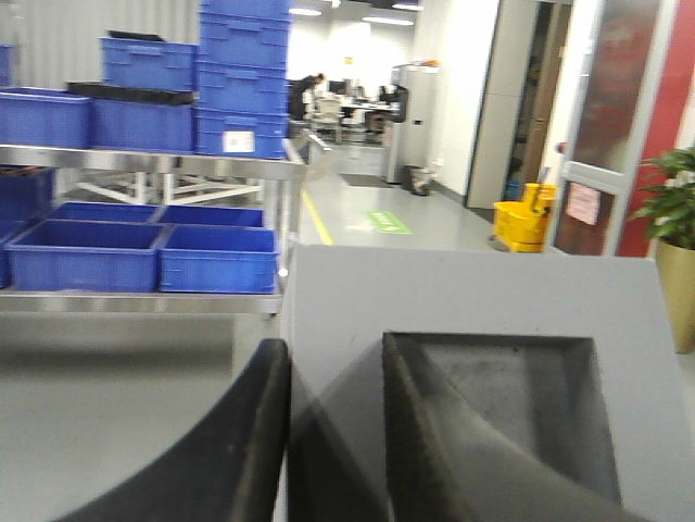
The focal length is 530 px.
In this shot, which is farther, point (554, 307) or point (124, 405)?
point (124, 405)

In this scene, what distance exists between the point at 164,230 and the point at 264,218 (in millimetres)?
493

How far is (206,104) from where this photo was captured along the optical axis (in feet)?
6.053

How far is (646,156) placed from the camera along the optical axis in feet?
9.858

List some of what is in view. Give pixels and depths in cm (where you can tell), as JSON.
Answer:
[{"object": "potted plant", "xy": [673, 218], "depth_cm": 264.4}, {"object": "yellow mop bucket", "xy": [523, 218]}]

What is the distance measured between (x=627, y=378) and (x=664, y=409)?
0.033 ft

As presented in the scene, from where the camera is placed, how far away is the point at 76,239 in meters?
2.141

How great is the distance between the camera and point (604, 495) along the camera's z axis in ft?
0.401

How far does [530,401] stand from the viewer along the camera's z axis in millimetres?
129

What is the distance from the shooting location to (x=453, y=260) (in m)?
0.134

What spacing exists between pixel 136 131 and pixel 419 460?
1916 mm

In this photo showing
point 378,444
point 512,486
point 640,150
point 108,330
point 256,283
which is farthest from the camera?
point 640,150

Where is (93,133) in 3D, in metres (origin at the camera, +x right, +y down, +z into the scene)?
(-0.813, -0.348, 1.809)

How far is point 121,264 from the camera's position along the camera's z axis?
1871 mm

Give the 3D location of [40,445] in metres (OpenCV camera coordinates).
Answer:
(-0.926, 0.650, 1.690)

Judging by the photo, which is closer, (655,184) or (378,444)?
(378,444)

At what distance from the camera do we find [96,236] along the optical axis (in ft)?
7.038

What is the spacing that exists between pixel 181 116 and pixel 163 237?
0.472 meters
